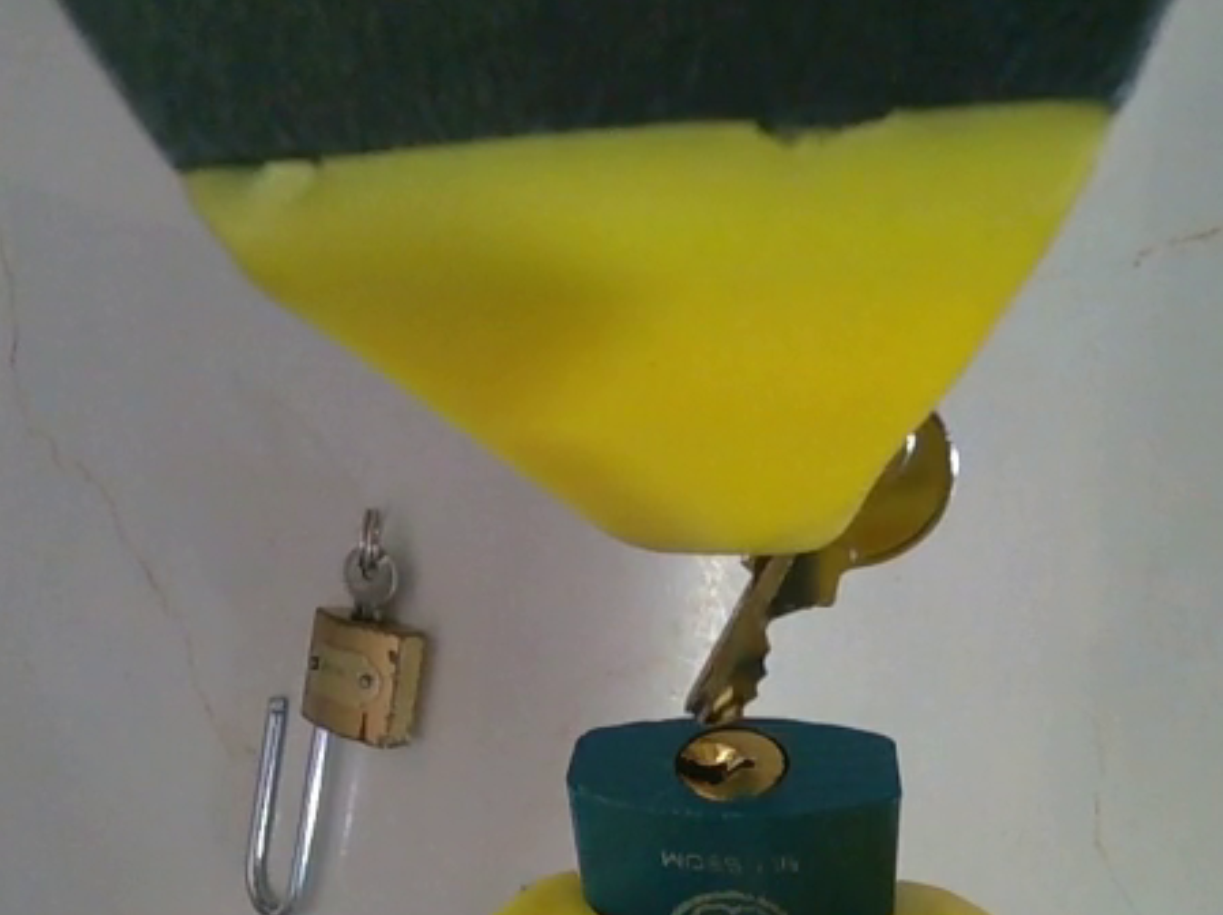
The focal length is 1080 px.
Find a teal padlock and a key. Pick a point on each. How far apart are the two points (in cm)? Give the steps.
Teal padlock: pixel (736, 848), depth ~ 7.6 cm
Key: pixel (911, 494), depth ~ 7.1 cm
Difference in the image plane ~ 2.7 cm
Depth difference = 7.6 - 7.1 = 0.5 cm
Distance = sqrt(difference in the image plane**2 + depth difference**2) = sqrt(2.7**2 + 0.5**2) = 2.7 cm
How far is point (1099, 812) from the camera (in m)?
0.172
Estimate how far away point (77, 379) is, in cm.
30.9
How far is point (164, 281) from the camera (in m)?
0.291
